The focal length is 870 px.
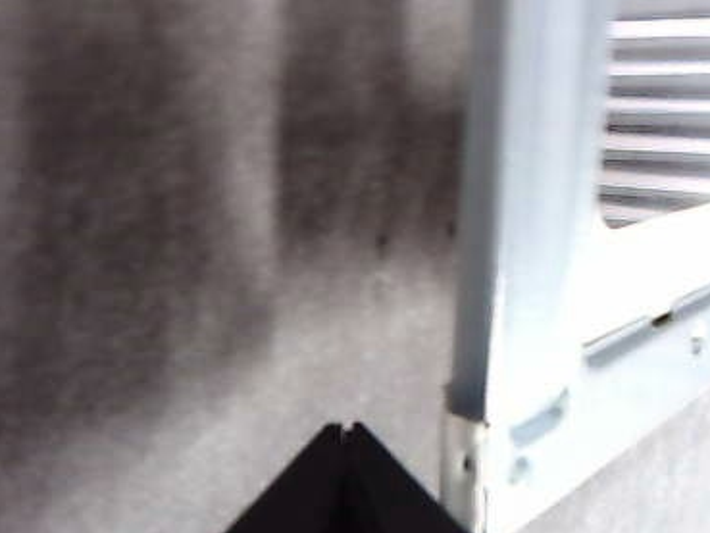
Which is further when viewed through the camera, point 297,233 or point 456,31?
point 456,31

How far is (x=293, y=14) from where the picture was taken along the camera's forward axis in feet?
0.449

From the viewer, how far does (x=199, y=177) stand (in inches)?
5.03

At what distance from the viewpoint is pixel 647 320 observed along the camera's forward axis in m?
0.160

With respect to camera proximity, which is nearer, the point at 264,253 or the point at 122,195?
the point at 122,195

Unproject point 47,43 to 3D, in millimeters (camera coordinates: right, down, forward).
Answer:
(-37, -27, 105)

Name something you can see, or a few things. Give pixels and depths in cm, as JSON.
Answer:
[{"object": "door", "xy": [522, 160], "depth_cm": 10.8}]

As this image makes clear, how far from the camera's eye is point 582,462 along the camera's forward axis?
140 millimetres

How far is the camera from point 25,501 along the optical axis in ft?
0.375

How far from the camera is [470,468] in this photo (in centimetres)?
11.6

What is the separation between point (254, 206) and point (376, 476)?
4.9 centimetres

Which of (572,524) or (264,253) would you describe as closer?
(264,253)

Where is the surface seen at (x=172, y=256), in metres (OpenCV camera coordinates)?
(-0.027, -0.001, 0.127)

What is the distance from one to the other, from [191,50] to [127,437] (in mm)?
56

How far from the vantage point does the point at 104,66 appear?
0.112 meters

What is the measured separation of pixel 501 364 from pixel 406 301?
65 millimetres

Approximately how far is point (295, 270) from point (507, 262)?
49 mm

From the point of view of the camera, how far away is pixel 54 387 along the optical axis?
115mm
